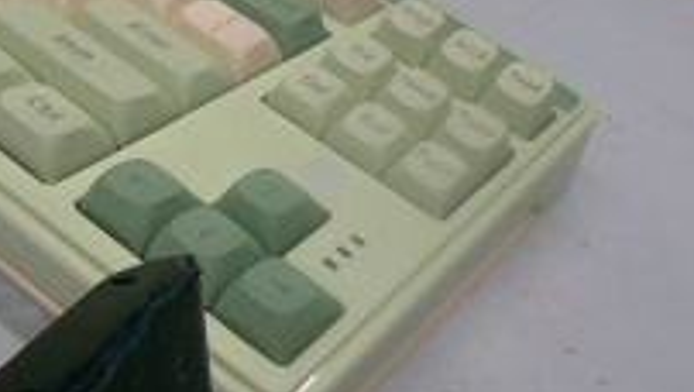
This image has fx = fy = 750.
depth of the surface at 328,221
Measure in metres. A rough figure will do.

0.17 metres

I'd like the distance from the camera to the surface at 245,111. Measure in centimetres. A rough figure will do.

19 centimetres

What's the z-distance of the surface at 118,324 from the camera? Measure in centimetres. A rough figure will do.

8 centimetres

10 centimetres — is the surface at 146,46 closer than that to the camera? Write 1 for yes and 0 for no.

0

